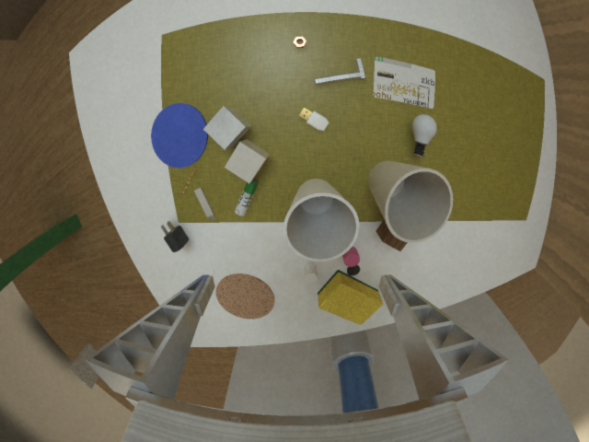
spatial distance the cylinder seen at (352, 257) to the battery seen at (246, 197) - 162 millimetres.
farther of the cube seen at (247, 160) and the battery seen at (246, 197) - The battery.
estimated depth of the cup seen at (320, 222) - 289 millimetres.
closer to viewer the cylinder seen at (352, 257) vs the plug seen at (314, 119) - The plug.
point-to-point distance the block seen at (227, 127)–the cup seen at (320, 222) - 156 millimetres.
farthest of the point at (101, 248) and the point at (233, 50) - The point at (101, 248).
